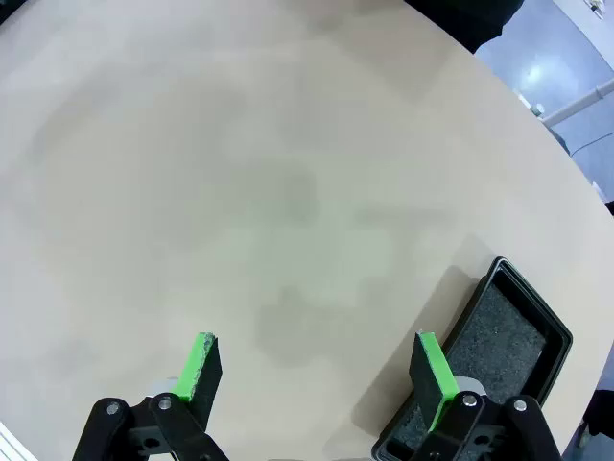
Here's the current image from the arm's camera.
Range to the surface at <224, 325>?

24.7 centimetres

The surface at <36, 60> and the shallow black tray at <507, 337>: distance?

55.0 centimetres

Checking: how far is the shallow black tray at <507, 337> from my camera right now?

27.7 centimetres

